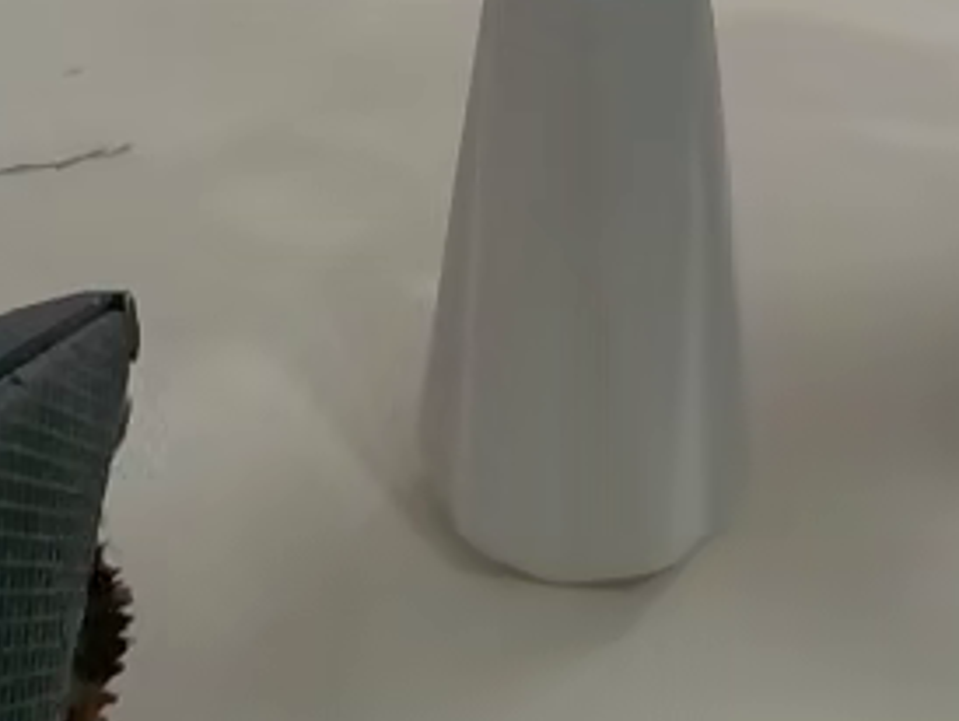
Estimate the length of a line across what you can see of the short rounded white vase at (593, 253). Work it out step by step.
Actual size ~ 6.0 cm
Opposite edges: (445, 262), (728, 245)
Size in pixels = sqrt((728 - 445)**2 + (262 - 245)**2) = 284 px
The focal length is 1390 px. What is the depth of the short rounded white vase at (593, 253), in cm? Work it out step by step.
Distance = focal length * actual size / size in pixels = 1390 * 6.0 / 284 = 29.4 cm
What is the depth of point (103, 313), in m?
0.100
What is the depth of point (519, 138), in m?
0.274
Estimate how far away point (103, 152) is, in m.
0.489
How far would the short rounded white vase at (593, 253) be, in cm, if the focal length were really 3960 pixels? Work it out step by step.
Distance = focal length * actual size / size in pixels = 3960 * 6.0 / 284 = 83.7 cm
